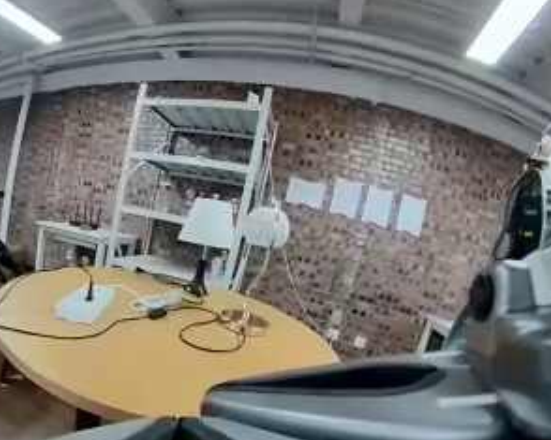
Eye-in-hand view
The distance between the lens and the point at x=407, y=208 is 249 cm.
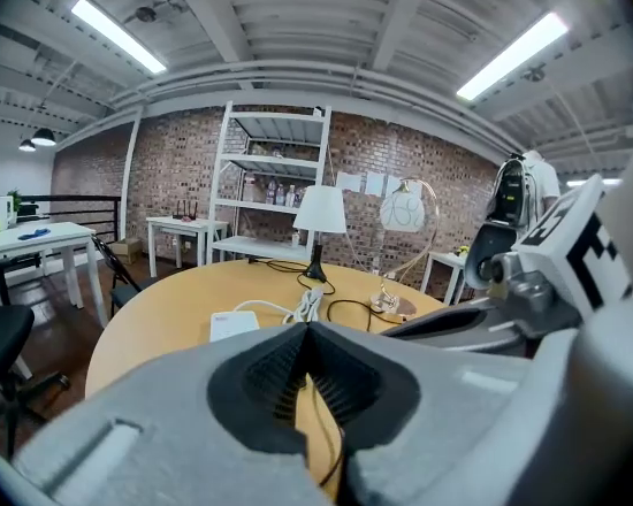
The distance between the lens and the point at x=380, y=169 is 200 cm.
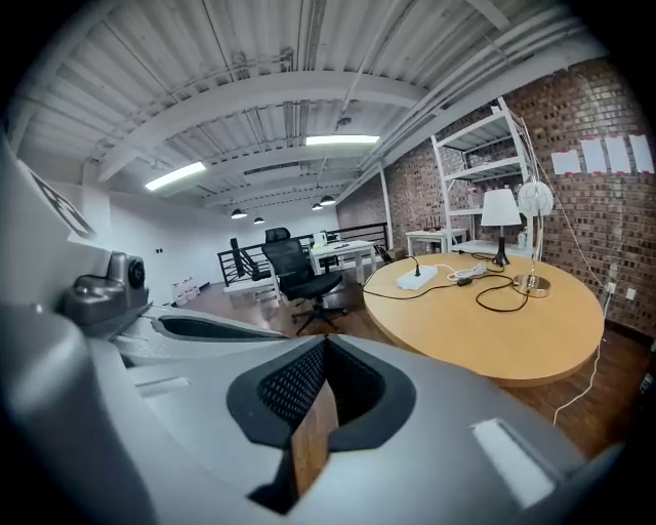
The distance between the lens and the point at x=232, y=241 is 417 cm.
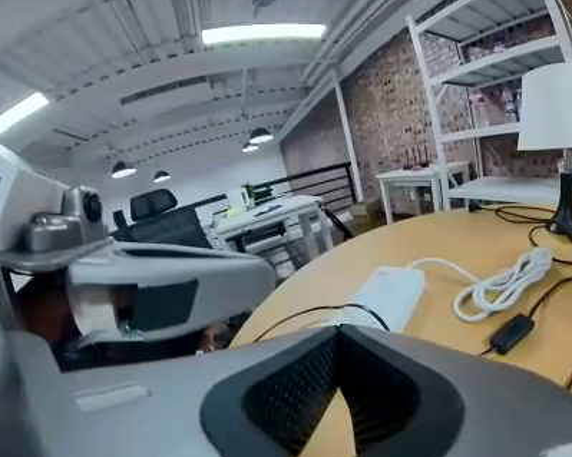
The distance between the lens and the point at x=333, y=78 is 307 cm.
